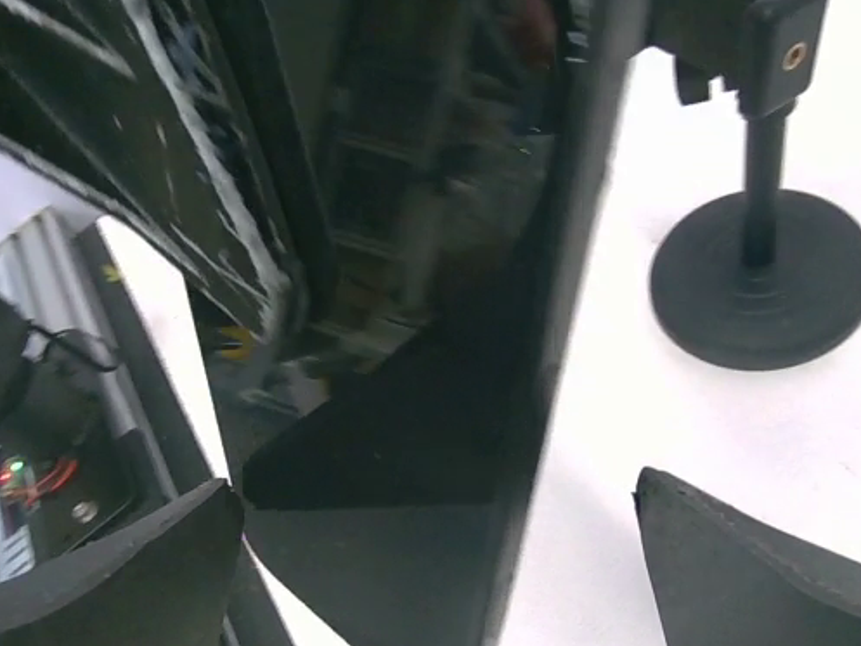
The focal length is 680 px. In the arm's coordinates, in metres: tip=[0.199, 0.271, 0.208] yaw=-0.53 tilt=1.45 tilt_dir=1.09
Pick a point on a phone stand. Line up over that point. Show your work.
Phone stand: pixel (763, 265)
Spot straight below the gripper: (439, 490)
Error right in the image ≈ 0.115 m
Error up in the image ≈ 0.186 m
Image right, in the arm's axes = (cos(yaw), sin(yaw)) = (cos(-0.53), sin(-0.53)) = (0.863, -0.506)
Image up, in the arm's axes = (-sin(yaw), cos(yaw)) = (0.506, 0.863)
Move = error right * image right + error up * image up = 0.115 * (0.863, -0.506) + 0.186 * (0.506, 0.863) = (0.193, 0.102) m
Target = tip + move = (0.199, 0.271) + (0.193, 0.102) = (0.392, 0.373) m
Distance to move = sqrt(0.193^2 + 0.102^2) = 0.218 m
Lined up already (within 0.02 m)? 0.218 >= 0.02, so no
